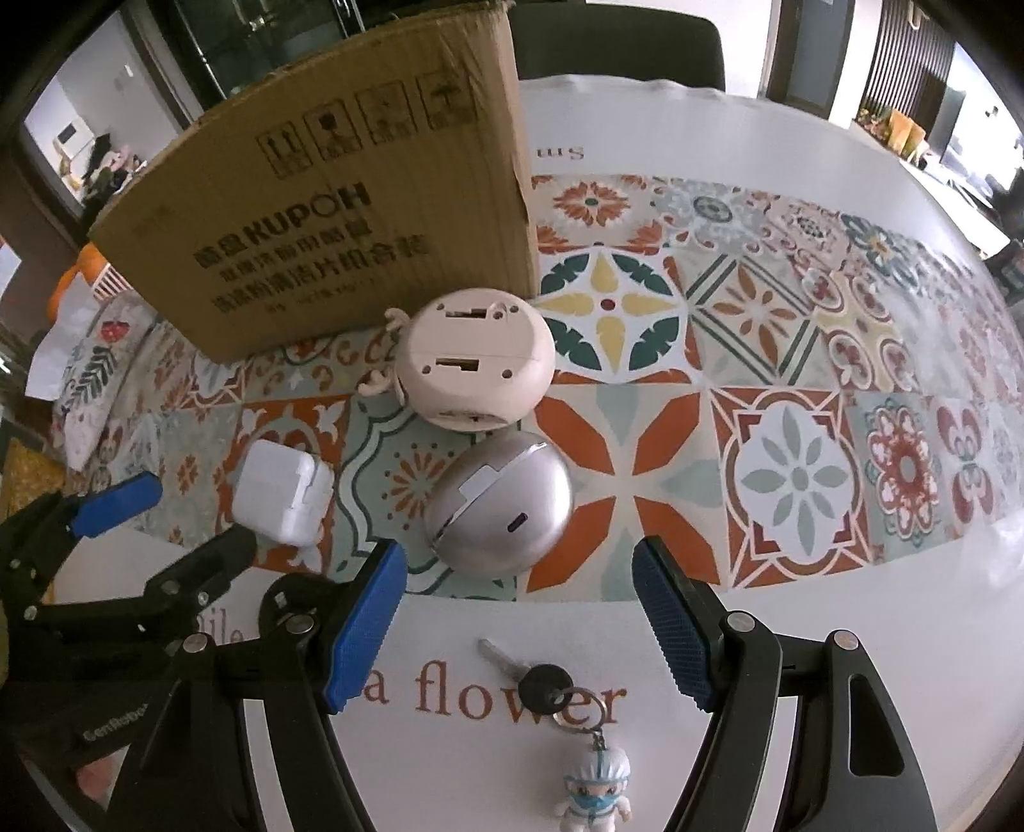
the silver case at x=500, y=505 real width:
0.061 metres.
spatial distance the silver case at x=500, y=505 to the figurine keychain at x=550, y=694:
0.081 metres.
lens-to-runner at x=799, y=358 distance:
0.177 metres.
